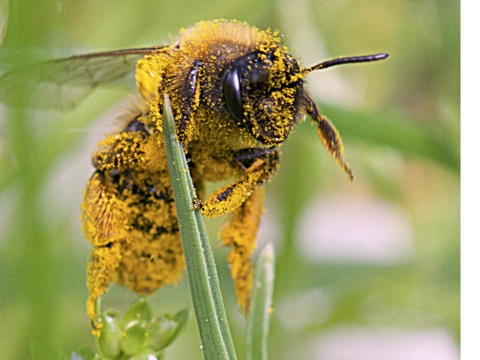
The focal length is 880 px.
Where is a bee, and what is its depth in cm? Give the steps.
Pixel: (212, 135)
Edges: (84, 228), (387, 55)
Apparent size = √((387 - 84)² + (228 - 55)²) = 349 px
Actual size ≈ 1.5 cm
Depth = focal length × actual size / apparent size = 880 × 1.5 / 349 = 3.8 cm
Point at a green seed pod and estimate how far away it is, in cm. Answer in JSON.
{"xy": [109, 337], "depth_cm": 3.8}
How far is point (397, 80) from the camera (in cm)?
4.9
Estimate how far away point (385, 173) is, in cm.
5.2
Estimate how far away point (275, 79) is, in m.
0.04
